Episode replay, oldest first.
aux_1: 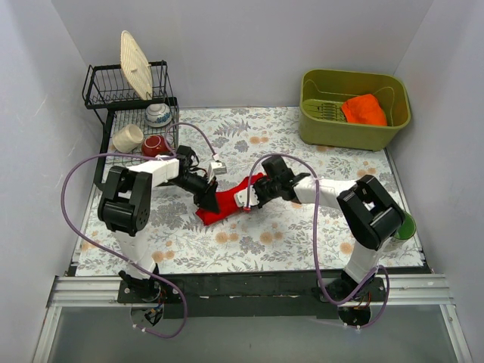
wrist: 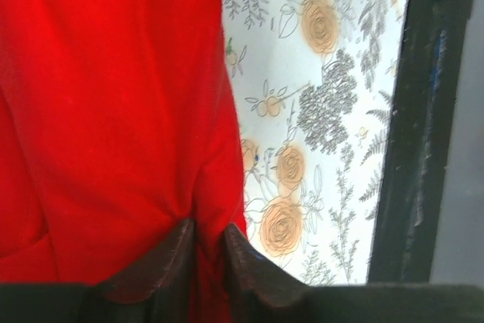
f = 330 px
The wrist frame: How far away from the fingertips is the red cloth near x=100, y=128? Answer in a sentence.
The separation between the fingertips and the red cloth near x=100, y=128 measures 63 millimeters.
